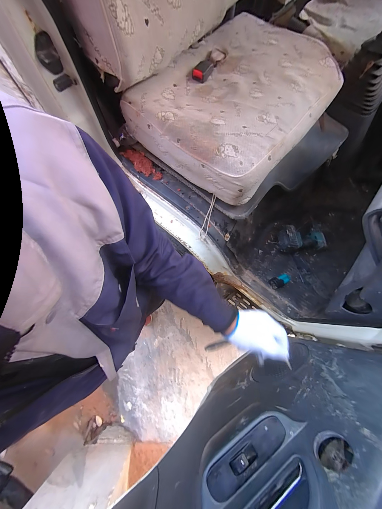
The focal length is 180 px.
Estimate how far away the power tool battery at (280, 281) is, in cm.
80.7
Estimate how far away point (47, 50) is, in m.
0.42
